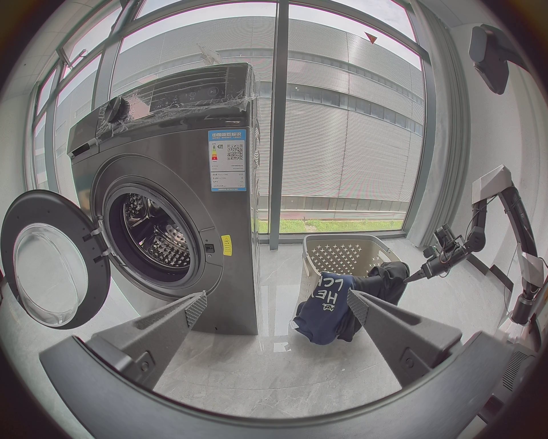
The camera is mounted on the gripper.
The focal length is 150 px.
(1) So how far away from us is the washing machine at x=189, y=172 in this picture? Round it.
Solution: 25 cm
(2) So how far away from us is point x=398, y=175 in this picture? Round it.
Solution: 112 cm
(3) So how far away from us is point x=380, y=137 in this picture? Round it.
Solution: 97 cm
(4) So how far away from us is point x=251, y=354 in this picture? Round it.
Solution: 45 cm
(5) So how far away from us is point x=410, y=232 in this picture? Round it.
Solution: 118 cm
